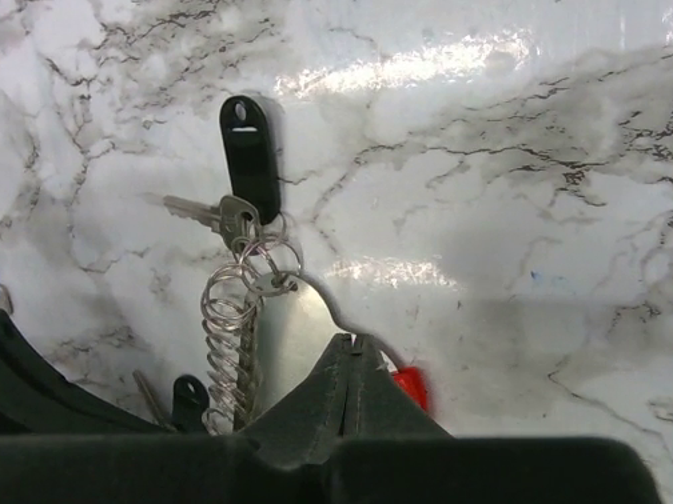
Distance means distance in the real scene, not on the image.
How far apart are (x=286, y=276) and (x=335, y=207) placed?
0.04 metres

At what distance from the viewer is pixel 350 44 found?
175 mm

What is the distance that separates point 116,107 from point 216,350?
0.373 feet

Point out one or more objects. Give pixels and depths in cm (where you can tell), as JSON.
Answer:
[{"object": "silver key", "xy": [202, 208], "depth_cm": 22.5}, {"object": "keyring", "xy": [234, 316]}]

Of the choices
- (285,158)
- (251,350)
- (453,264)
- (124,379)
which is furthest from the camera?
(124,379)

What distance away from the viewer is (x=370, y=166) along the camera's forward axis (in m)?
0.18

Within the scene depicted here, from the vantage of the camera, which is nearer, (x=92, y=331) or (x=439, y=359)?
(x=439, y=359)

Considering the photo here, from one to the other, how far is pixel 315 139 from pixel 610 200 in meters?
0.10

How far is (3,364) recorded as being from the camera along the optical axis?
0.20m

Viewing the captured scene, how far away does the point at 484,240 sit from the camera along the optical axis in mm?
169

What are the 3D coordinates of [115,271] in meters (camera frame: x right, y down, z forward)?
(-0.108, 0.010, 0.264)

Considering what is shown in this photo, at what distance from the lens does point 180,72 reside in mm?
212

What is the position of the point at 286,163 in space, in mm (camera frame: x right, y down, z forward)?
(-18, -33, 199)

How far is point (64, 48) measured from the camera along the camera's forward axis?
240 mm

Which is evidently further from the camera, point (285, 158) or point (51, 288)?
point (51, 288)

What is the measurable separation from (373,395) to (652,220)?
0.10 m

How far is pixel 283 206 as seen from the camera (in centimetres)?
20.5

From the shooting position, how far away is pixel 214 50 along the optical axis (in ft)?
0.66
